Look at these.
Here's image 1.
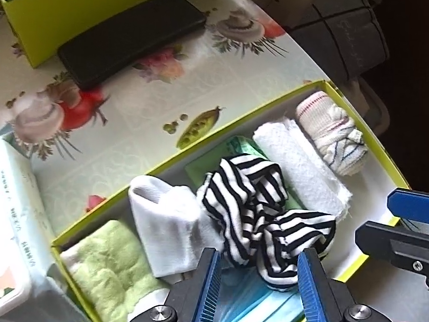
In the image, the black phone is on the left.
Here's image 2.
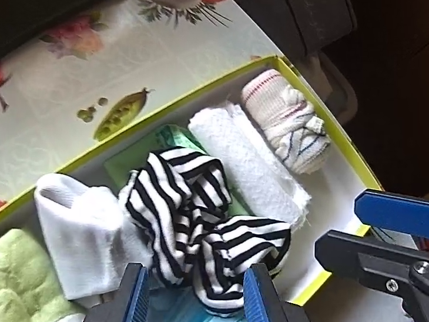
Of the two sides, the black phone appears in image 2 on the left.
